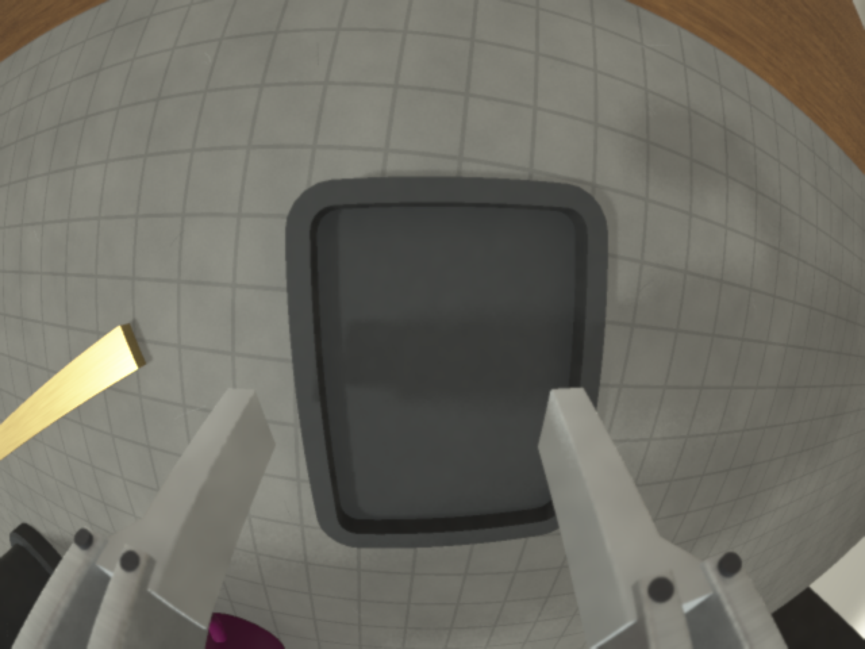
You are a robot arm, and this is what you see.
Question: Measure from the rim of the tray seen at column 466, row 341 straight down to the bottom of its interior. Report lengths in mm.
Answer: 10 mm

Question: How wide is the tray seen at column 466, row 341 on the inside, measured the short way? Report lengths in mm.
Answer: 91 mm

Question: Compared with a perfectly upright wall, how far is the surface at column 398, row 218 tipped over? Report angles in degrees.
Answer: 90°

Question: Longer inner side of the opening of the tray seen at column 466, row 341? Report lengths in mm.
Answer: 123 mm

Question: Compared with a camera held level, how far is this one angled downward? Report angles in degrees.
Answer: 79°

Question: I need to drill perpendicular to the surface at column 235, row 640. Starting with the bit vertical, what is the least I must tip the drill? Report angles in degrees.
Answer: 85°

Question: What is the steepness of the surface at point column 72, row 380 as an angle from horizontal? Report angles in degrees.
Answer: 0°

